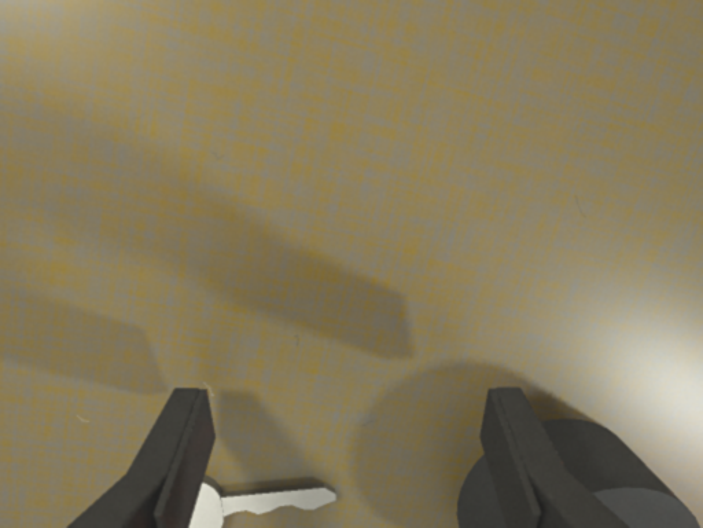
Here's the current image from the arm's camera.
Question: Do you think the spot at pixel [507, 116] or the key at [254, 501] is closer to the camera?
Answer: The spot at pixel [507, 116]

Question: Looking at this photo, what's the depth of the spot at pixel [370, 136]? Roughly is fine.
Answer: About 106 mm

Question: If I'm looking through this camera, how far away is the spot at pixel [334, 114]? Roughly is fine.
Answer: About 104 mm

